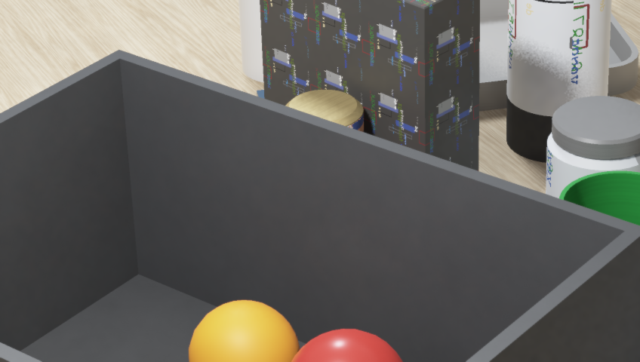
Measured from the camera, the farther of pixel (23,158) and pixel (607,30) is pixel (607,30).
The scene depth at pixel (241,272) is 1.38 m.
The Euclidean distance from pixel (31,254) to pixel (433,295) measures 0.27 m.
Pixel (31,254) lies at roughly 1.36 m from the camera.
